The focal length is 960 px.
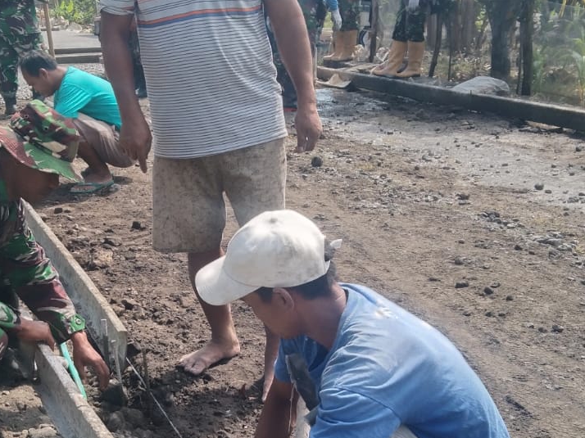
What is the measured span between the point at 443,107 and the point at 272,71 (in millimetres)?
7738

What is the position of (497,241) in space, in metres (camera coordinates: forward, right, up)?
(6.00, 1.22, -0.15)

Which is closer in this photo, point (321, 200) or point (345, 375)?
point (345, 375)

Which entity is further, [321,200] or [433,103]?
[433,103]

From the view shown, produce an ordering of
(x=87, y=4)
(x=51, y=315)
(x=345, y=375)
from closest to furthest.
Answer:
(x=345, y=375) → (x=51, y=315) → (x=87, y=4)

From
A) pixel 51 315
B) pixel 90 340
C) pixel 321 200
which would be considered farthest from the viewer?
pixel 321 200

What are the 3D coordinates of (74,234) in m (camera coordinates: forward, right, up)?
(6.33, -1.47, -0.10)

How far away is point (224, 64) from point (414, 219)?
10.0 ft

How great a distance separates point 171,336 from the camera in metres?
4.62

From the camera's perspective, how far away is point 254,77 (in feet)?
12.6

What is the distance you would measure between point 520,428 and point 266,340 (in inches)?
42.5

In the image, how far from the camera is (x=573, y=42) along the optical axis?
10859 mm

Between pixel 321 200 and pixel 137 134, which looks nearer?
pixel 137 134

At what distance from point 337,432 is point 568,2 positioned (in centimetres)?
1176

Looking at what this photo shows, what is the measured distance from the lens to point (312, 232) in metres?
2.50

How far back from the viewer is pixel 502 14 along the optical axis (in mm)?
11802

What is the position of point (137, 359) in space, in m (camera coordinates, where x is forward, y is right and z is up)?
(4.21, -0.69, -0.63)

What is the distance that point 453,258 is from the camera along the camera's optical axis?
5.69 metres

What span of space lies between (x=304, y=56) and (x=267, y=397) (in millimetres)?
1560

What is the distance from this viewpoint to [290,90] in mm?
8034

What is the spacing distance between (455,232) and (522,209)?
2.43ft

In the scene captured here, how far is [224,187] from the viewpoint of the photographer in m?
4.00

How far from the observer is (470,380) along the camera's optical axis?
2.62 metres
